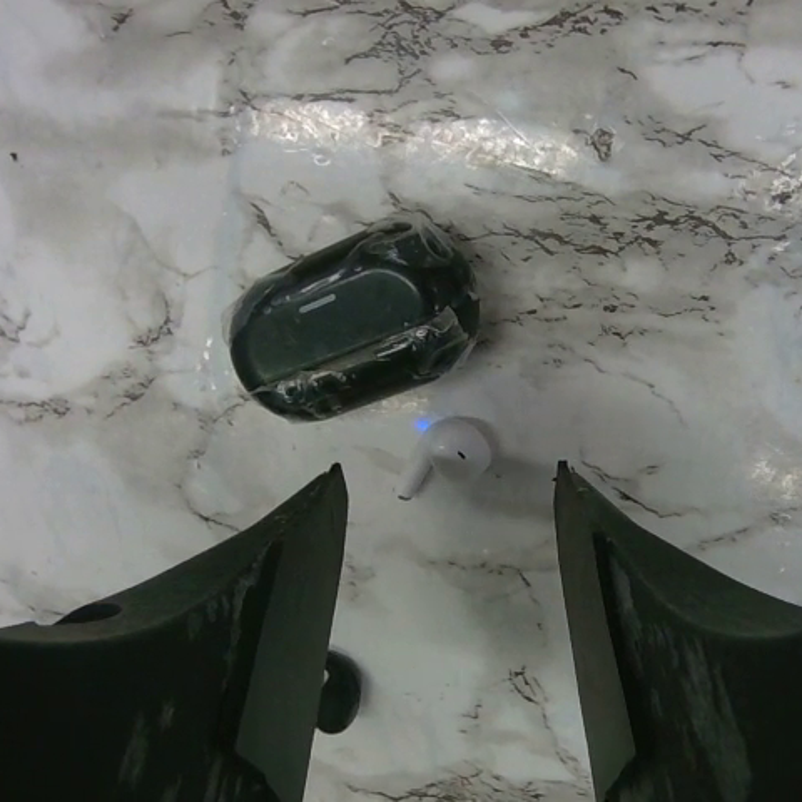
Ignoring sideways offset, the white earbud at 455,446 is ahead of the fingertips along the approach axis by 26 mm.
